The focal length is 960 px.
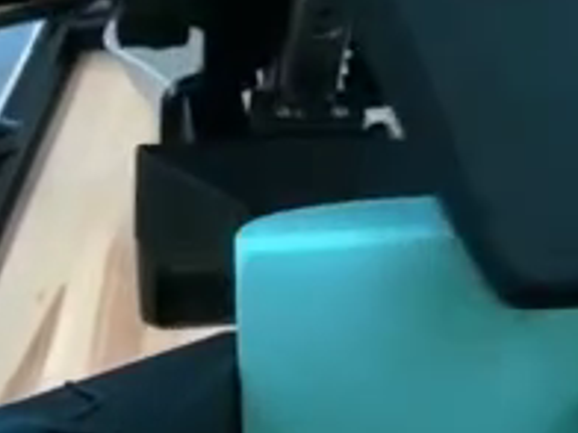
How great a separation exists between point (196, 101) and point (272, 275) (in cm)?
8.1

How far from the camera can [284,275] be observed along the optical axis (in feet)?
0.30

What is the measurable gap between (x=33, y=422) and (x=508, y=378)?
0.05 metres

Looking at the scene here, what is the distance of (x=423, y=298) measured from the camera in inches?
3.57

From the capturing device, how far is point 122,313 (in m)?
0.44

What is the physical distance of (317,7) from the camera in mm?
151

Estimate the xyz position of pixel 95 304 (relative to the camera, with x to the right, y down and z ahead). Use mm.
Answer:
(-89, 41, 447)

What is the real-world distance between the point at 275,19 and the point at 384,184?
0.03m

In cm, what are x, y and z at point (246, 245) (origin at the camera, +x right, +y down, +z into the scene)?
(-0.4, 0.3, 9.1)

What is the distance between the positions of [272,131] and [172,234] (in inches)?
0.96

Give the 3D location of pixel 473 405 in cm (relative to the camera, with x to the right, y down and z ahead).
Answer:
(1.8, 1.8, 9.3)

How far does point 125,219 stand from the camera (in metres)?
0.48

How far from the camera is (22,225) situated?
0.50 metres

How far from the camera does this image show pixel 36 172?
1.728ft

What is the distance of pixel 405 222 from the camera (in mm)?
92

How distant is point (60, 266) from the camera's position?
47.1 cm
